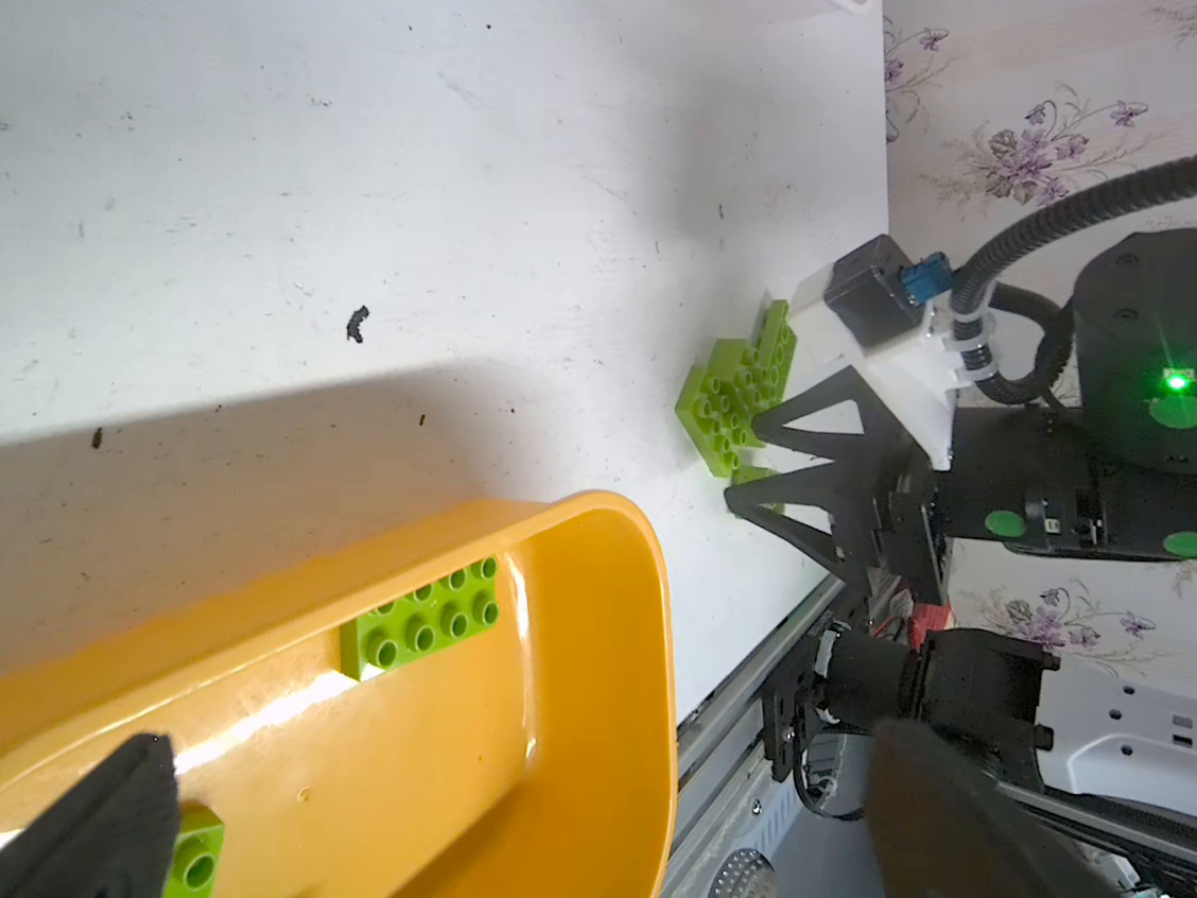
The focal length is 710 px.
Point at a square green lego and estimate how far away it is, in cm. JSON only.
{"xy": [448, 614], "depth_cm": 25.6}
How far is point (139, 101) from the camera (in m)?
0.191
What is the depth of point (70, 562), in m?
0.181
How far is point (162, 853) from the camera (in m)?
0.091
